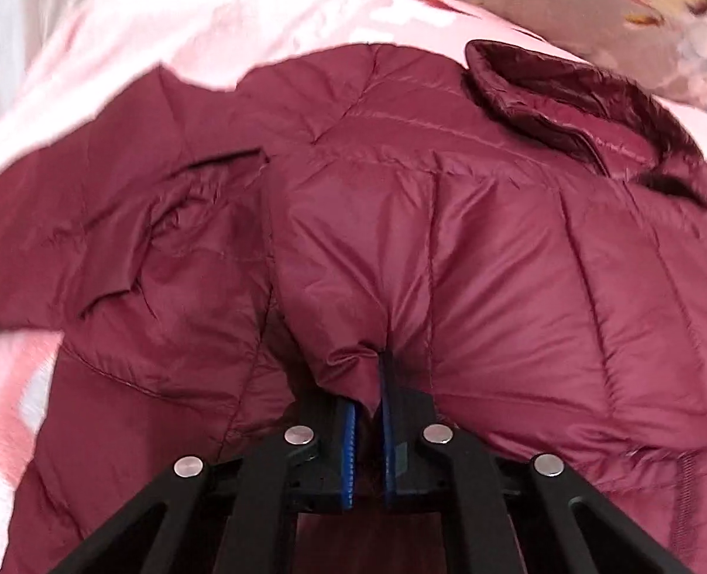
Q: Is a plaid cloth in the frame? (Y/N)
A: N
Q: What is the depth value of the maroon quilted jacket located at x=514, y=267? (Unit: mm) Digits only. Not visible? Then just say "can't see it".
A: 130
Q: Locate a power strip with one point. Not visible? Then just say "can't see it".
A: can't see it
